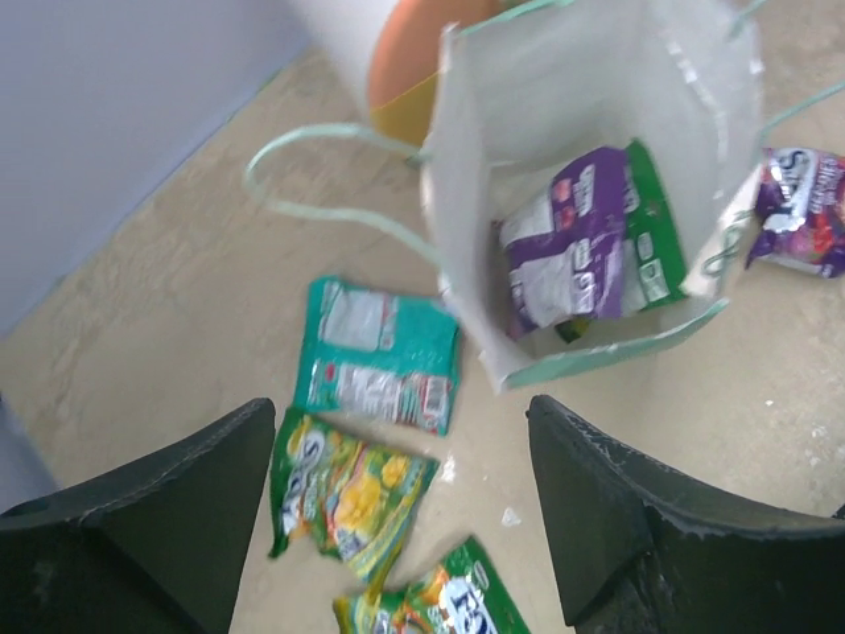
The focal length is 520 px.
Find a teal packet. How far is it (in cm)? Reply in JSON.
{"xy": [379, 350], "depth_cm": 47.9}
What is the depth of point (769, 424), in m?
0.451
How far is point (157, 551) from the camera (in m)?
0.082
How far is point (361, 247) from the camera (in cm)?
53.8
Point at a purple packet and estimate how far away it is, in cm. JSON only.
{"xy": [561, 243], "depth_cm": 40.4}
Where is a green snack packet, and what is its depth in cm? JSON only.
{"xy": [345, 492], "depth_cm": 44.0}
